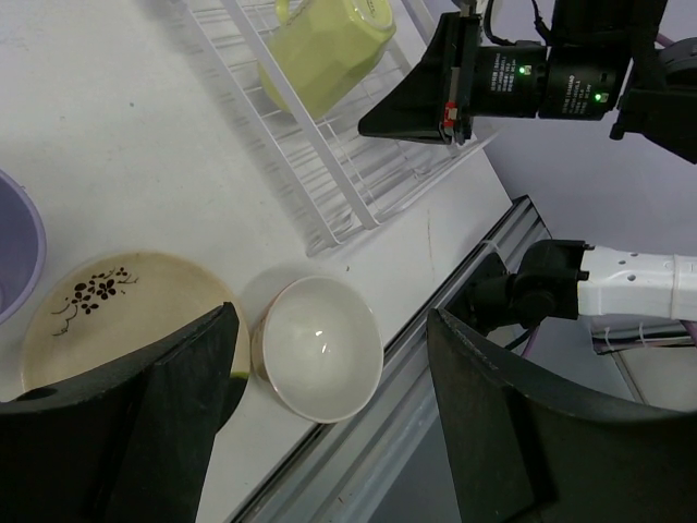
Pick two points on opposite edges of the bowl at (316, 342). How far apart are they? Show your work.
Real size ≈ 11.9 cm
Edge pixels: (274, 301), (370, 397)
Apparent size = √((370 - 274)² + (397 - 301)²) = 136 px
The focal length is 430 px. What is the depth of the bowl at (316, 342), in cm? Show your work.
Depth = focal length × real size / apparent size = 430 × 11.9 / 136 = 37.6 cm
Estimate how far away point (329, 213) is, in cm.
46.2
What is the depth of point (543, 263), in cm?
46.7
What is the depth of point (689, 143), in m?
0.303
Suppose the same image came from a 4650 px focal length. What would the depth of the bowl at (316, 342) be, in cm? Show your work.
Depth = focal length × real size / apparent size = 4650 × 11.9 / 136 = 406.9 cm
